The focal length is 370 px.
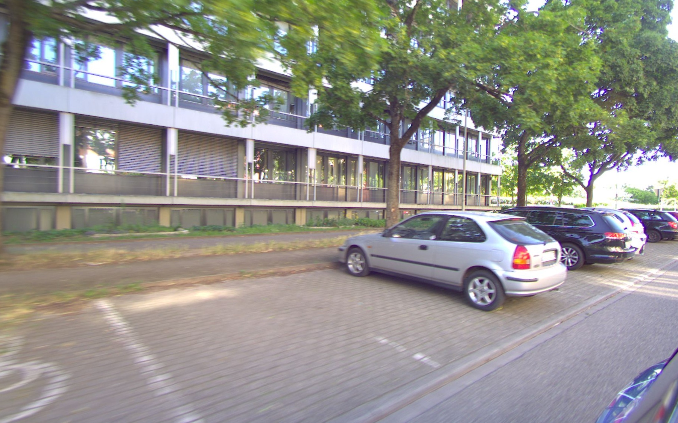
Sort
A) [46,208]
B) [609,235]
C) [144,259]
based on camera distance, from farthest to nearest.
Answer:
[46,208], [609,235], [144,259]

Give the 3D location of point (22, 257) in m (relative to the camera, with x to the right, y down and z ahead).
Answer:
(-5.51, 0.78, 6.38)

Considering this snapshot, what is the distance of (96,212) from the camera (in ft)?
49.9

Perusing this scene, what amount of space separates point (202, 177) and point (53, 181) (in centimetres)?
588

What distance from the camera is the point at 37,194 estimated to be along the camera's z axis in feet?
42.5

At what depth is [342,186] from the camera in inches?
953

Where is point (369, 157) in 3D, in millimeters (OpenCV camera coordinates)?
(2073, -3570, 25657)

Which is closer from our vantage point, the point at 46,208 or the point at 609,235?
the point at 609,235

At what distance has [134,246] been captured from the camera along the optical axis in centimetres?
899

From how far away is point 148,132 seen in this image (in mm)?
16374

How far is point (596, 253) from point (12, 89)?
1228 cm

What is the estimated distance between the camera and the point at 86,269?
6.36 meters

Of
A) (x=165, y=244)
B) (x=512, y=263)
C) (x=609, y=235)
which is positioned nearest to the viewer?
(x=512, y=263)

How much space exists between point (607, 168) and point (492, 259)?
29033 millimetres

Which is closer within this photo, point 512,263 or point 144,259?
point 512,263

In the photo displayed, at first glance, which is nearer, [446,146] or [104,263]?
[104,263]

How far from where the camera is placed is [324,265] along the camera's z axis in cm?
817

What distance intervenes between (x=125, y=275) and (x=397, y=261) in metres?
4.58

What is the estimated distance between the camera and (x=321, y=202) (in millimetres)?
21402

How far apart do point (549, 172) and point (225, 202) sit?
32437 millimetres

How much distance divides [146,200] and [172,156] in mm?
2705

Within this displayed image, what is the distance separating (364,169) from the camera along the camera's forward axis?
25848 mm

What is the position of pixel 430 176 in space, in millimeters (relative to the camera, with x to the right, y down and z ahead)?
(6910, -2546, 28455)
